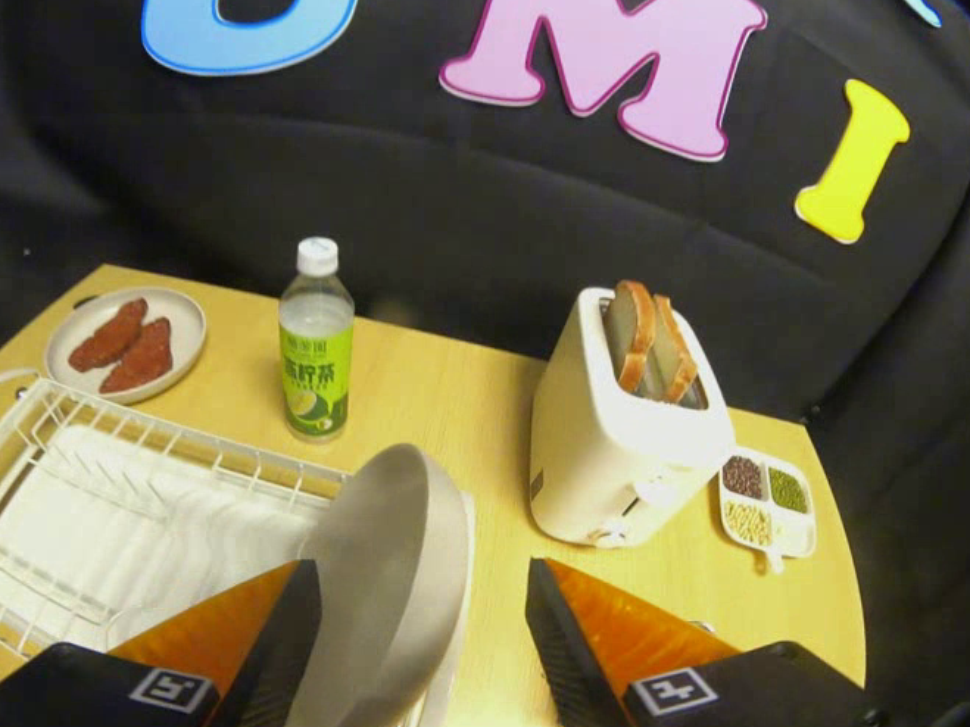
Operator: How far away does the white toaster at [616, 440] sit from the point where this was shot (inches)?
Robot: Approximately 12.1in.
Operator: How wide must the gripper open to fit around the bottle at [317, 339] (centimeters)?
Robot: 5.6cm, roughly.
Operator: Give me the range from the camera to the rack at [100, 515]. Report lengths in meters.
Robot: The rack at [100, 515] sits about 0.324m away.
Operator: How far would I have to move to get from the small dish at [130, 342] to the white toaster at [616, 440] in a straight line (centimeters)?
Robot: My estimate is 50.0cm.
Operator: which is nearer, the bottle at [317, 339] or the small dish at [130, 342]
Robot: The bottle is nearer.
